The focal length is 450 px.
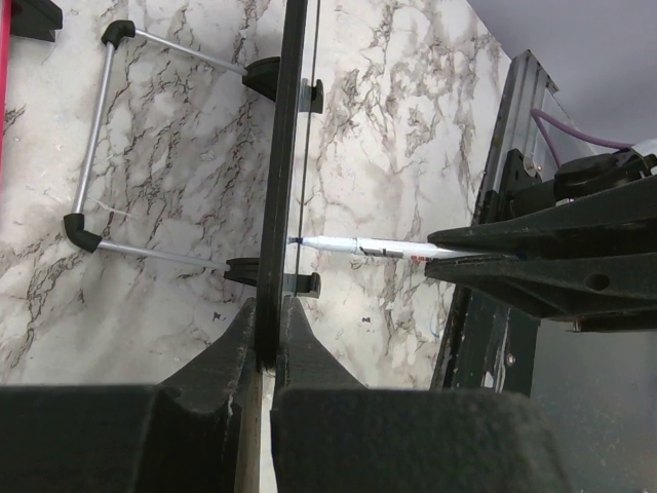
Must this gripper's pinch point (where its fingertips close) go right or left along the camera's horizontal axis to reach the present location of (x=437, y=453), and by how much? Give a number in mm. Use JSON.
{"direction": "right", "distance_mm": 27}

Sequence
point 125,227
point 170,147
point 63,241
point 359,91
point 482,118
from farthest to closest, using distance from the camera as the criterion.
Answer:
1. point 482,118
2. point 359,91
3. point 170,147
4. point 125,227
5. point 63,241

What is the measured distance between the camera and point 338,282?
364 millimetres

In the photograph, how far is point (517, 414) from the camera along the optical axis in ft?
0.112

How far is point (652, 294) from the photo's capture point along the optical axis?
0.196 meters

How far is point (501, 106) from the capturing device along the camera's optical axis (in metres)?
0.630

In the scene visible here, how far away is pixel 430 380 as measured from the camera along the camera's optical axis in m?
0.408

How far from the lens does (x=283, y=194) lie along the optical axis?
11.1cm

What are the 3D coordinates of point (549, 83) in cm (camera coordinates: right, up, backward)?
(34.7, 25.7, -72.7)

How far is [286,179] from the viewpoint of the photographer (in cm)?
11.2

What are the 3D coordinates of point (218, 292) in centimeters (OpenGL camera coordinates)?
(-7.6, -3.1, -29.7)

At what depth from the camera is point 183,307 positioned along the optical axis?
0.912ft

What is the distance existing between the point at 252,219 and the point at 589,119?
694mm

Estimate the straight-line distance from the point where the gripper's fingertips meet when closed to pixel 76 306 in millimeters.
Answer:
152

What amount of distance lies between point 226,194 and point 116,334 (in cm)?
12.2

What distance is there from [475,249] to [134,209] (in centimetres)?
20.5

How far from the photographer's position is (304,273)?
34.4 cm

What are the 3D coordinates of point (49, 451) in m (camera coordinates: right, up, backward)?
(-0.020, -0.014, -0.029)

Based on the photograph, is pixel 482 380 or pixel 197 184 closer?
pixel 197 184

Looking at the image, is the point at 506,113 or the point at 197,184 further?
the point at 506,113

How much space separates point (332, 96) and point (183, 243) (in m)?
0.210

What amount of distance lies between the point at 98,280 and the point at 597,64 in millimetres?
754

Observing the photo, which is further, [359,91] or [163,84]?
[359,91]

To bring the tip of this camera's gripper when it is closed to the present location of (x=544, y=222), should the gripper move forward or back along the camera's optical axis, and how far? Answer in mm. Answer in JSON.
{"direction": "forward", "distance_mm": 81}

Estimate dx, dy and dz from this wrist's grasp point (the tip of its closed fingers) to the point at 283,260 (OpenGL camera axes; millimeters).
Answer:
(7, 17, 33)

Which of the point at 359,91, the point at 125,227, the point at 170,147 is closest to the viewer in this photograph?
the point at 125,227

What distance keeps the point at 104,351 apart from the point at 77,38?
19.7 cm
